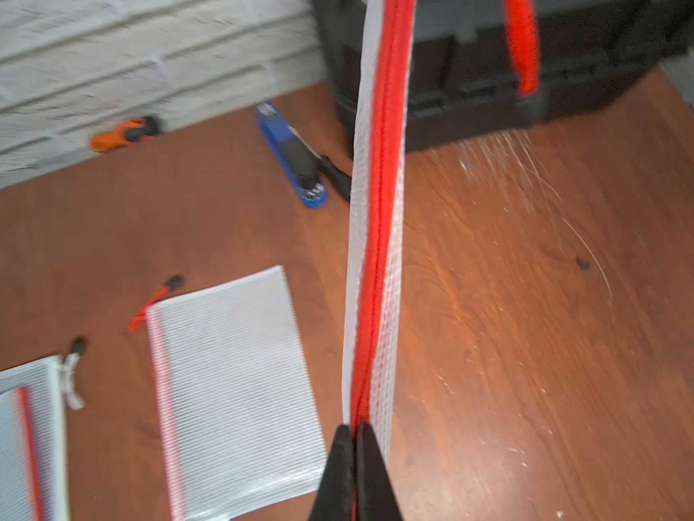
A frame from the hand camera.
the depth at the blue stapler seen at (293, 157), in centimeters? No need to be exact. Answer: About 37 centimeters.
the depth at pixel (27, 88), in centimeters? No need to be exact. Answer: About 39 centimeters.
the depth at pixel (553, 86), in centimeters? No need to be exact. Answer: About 34 centimeters.
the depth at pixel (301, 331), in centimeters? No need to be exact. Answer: About 36 centimeters.
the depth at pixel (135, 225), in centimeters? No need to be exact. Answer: About 41 centimeters.
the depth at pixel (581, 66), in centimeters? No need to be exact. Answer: About 33 centimeters.
